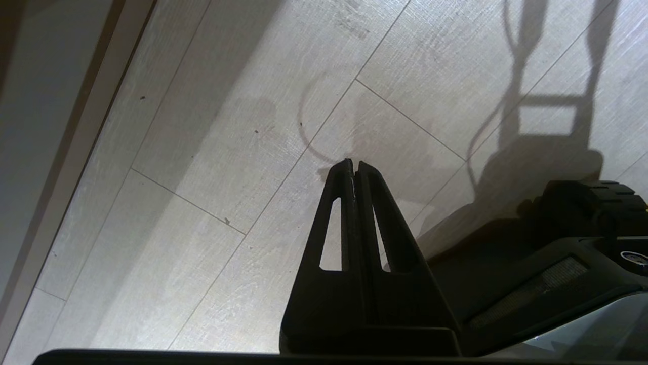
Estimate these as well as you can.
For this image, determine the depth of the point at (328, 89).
Approximately 17.0 in.
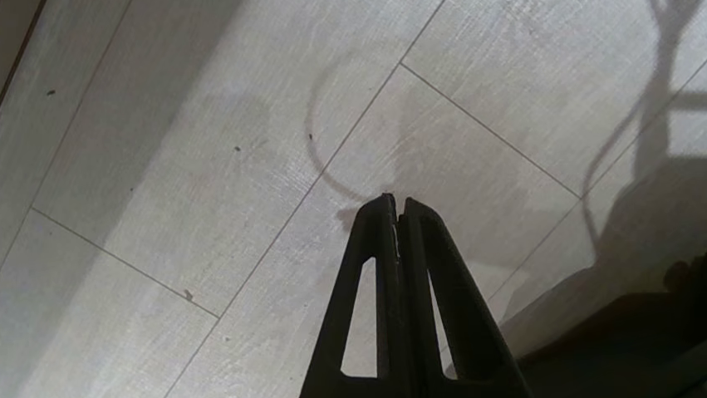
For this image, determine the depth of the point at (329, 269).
Approximately 19.6 in.
